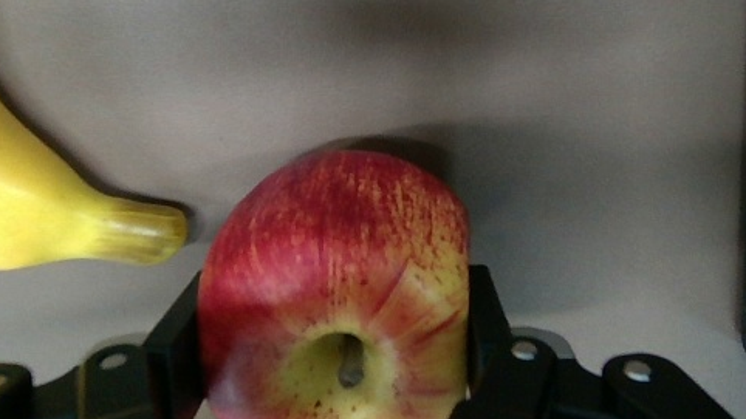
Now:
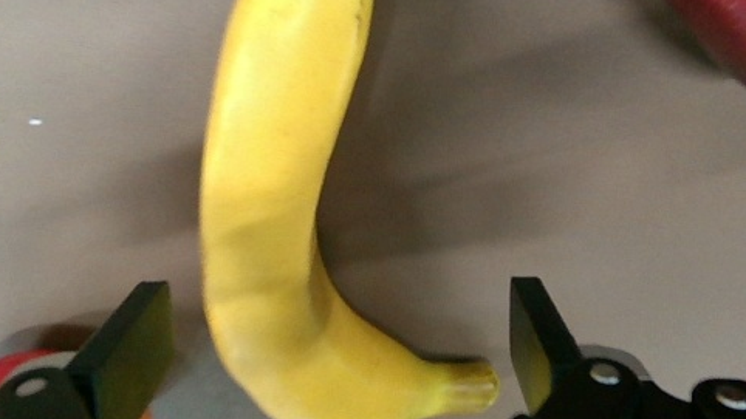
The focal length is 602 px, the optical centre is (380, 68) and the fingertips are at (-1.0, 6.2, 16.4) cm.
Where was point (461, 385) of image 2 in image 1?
[126, 222]
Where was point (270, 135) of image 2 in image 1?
out of view
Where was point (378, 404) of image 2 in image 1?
out of view
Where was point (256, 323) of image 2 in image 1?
out of view
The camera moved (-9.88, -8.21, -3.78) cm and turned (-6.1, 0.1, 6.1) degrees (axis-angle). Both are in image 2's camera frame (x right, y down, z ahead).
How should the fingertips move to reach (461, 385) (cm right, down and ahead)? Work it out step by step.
Match in image 1: (126, 222)
Lens distortion: small
Corrected for the turn = (126, 222) rotated by (6.1, -0.1, -6.1) degrees = (145, 181)
Disparity in x = 145 − 461 = -316 px
Pixels from centre = 145 − 380 = -235 px
Depth = (focal length × move right − pixels from centre × move ahead) ÷ disparity = (602 × (-9.88) − (-235) × (-3.78)) ÷ (-316) = (-5947.76 − 888.3) ÷ (-316) = -6836.06 ÷ (-316) = 21.6 cm
Right of the camera = (x − centre x) × depth ÷ focal length = (461 − 380) × 21.6 ÷ 602 = 2.9 cm
Down from the camera = (y − centre y) × depth ÷ focal length = (385 − 68) × 21.6 ÷ 602 = 11.4 cm
Offset = (right, down, depth) − fingertips = (2.9, 11.4, 21.6) − (-1.0, 6.2, 16.4) = (3.9, 5.2, 5.2) cm
If I closed now, would that point be between the fingertips? no
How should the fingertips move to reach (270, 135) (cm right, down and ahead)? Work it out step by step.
Match in image 1: out of view, so can't triangulate
Depth by eye ≈ 14.5 cm
Right of the camera = (x − centre x) × depth ÷ focal length = (270 − 380) × 14.5 ÷ 602 = -2.6 cm
Down from the camera = (y − centre y) × depth ÷ focal length = (135 − 68) × 14.5 ÷ 602 = 1.6 cm
Offset = (right, down, depth) − fingertips = (-2.6, 1.6, 14.5) − (-1.0, 6.2, 16.4) = (-1.6, -4.6, -1.9) cm
If I closed now, would that point be between the fingertips? no
